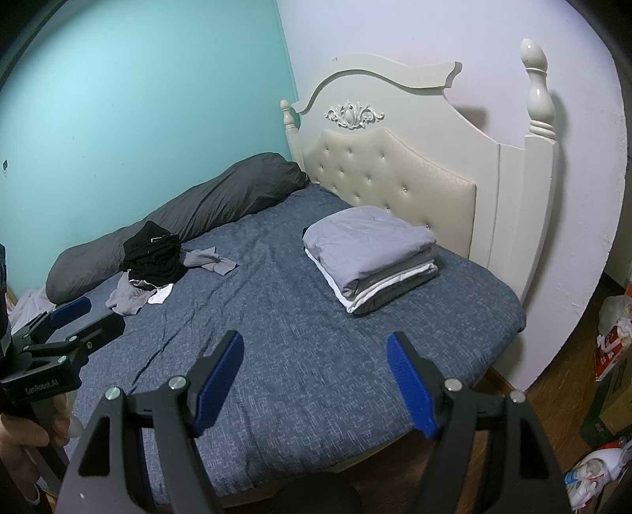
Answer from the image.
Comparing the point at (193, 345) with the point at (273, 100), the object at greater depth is the point at (273, 100).
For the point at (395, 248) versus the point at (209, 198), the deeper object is the point at (209, 198).
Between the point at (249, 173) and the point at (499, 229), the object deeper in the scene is the point at (249, 173).
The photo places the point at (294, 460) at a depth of 30.3cm.
